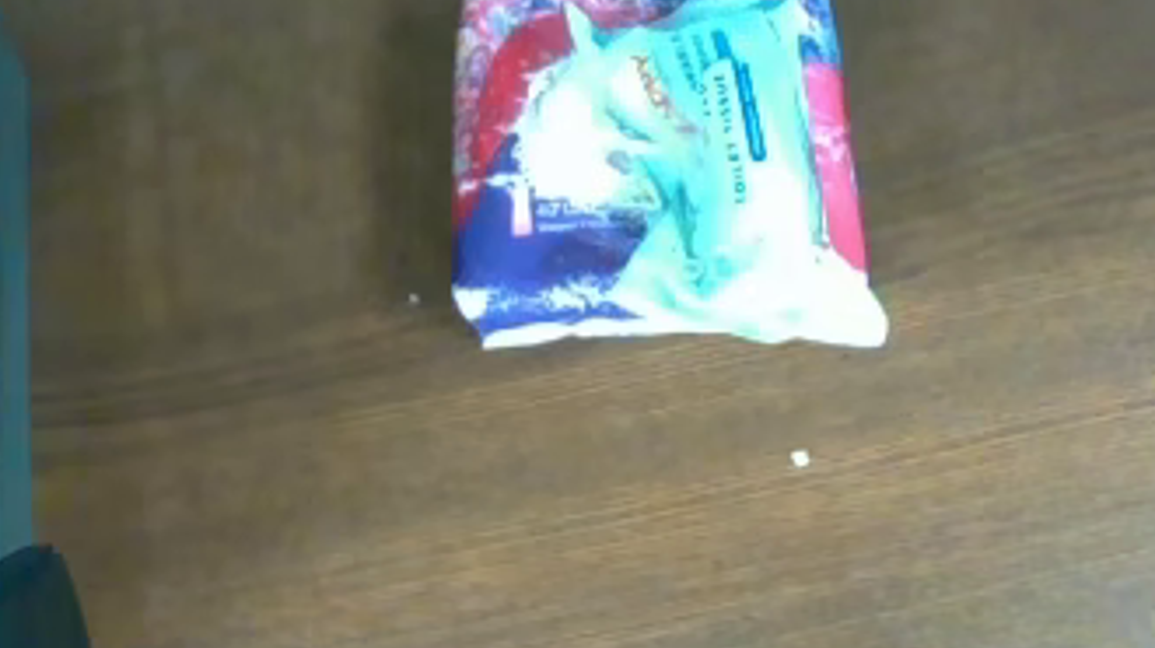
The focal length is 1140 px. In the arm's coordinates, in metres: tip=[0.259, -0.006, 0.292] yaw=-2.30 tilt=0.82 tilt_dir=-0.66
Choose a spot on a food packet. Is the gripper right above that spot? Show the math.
Food packet: pixel (652, 117)
Where the gripper would land: (710, 625)
Offset right in the image ≈ -0.014 m
Offset up in the image ≈ 0.147 m
Image right, in the arm's axes = (cos(yaw), sin(yaw)) = (cos(-2.30), sin(-2.30)) = (-0.666, -0.746)
Image up, in the arm's axes = (-sin(yaw), cos(yaw)) = (0.746, -0.666)
Move = offset right × image right + offset up × image up = -0.014 × (-0.666, -0.746) + 0.147 × (0.746, -0.666) = (0.119, -0.087) m
Target = tip + move = (0.259, -0.006) + (0.119, -0.087) = (0.378, -0.093) m
Length of the move = √(0.119² + (-0.087)²) = 0.147 m
Lined up (within 0.02 m)? 0.147 ≥ 0.02, so no
